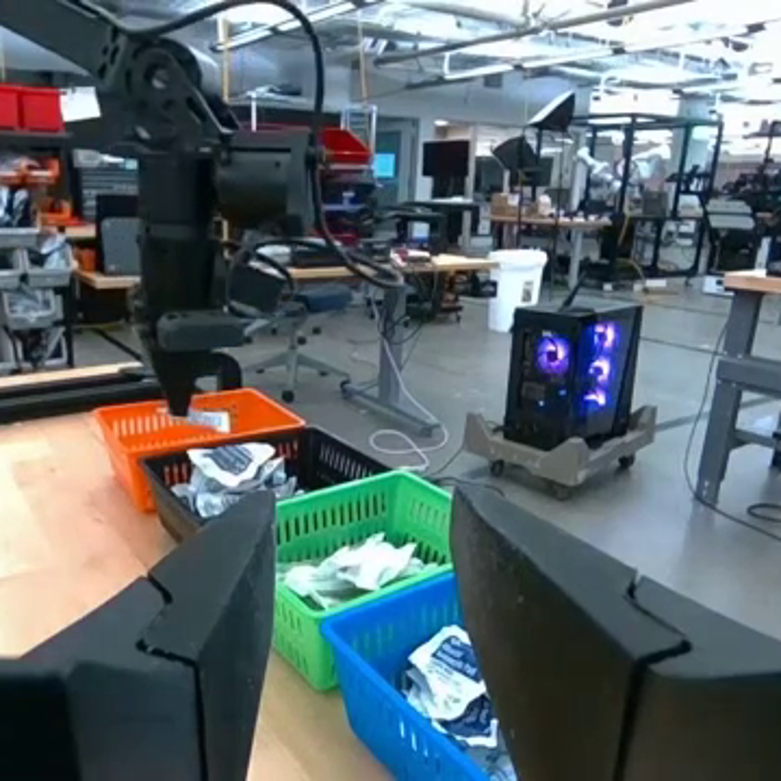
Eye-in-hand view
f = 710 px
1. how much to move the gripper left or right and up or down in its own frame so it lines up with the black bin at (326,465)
15 mm right, then 192 mm down
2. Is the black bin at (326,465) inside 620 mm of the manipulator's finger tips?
yep
